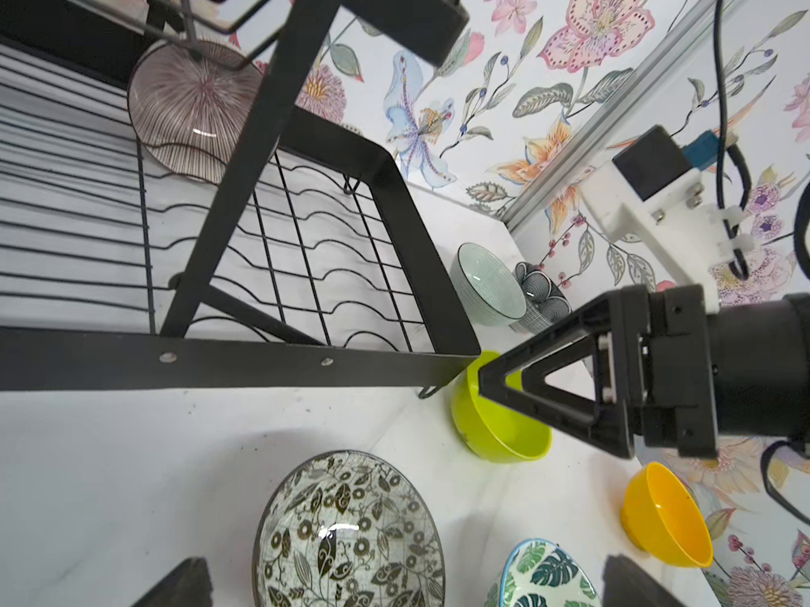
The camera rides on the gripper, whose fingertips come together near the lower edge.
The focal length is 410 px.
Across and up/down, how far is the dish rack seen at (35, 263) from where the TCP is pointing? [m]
left 0.226, up 0.021
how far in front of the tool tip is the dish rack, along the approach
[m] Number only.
0.188
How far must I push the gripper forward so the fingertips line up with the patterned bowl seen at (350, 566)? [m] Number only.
0.120
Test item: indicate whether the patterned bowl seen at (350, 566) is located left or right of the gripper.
left
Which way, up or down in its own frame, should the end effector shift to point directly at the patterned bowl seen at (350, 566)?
down
